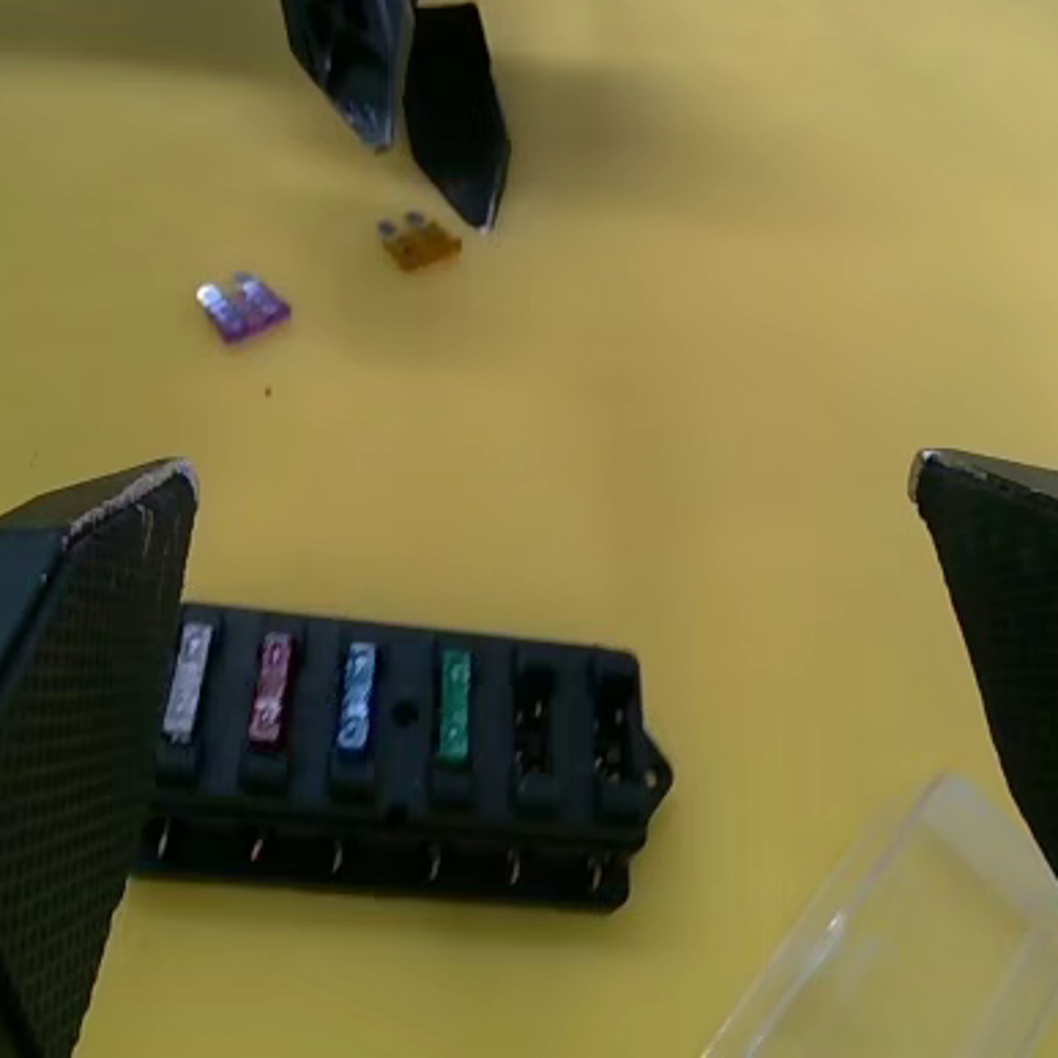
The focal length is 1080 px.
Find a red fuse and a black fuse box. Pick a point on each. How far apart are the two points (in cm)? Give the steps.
Red fuse: pixel (277, 649), depth ≈ 19.4 cm
Black fuse box: pixel (501, 772), depth ≈ 19.0 cm
Offset across the image ≈ 4.5 cm
Depth offset = 19.4 - 19.0 = 0.4 cm
Straight-line distance = sqrt(offset across the image^2 + depth offset^2) = sqrt(4.5^2 + 0.4^2) = 4.5 cm
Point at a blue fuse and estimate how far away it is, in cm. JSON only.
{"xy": [362, 654], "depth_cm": 19.8}
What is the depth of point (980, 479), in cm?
9.3
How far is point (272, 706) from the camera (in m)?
0.187
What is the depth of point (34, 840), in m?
0.065
